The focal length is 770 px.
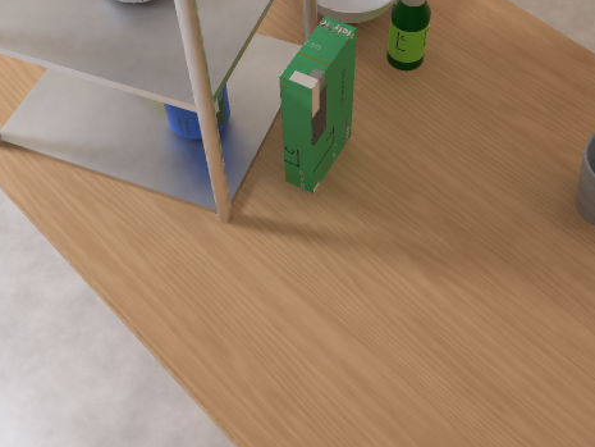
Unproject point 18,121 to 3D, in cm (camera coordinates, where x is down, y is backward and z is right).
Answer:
(-12.0, -91.3, -32.7)

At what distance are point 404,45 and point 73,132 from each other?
404mm

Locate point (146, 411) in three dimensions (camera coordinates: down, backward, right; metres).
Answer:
(0.326, -1.366, -0.262)

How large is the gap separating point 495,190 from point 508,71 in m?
0.183

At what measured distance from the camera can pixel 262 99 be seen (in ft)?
3.027

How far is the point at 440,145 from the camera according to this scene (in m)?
0.893

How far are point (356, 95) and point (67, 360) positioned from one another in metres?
0.796

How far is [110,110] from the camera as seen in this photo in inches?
36.15

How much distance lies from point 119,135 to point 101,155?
0.110 feet

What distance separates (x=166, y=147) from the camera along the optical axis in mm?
888

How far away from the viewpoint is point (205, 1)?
2.507ft

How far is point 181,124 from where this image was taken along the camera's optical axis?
2.848ft

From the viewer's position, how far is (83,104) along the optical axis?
92.4 cm

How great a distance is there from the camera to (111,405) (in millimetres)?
1373
